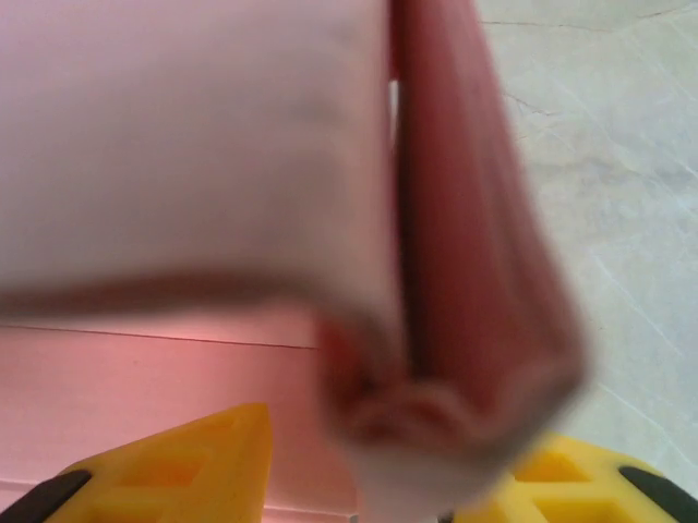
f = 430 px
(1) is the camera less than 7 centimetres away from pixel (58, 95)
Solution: No
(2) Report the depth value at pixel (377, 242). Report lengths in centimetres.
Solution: The estimated depth of pixel (377, 242) from the camera is 11.2 centimetres.
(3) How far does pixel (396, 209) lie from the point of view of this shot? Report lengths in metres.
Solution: From the lens, pixel (396, 209) is about 0.118 metres away.
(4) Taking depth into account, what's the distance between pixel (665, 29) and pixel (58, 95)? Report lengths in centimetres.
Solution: As the crow flies, pixel (665, 29) to pixel (58, 95) is 17.4 centimetres.
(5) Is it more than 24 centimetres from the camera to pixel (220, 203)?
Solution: No
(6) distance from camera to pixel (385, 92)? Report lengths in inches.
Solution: From the viewpoint of this photo, pixel (385, 92) is 4.6 inches away.
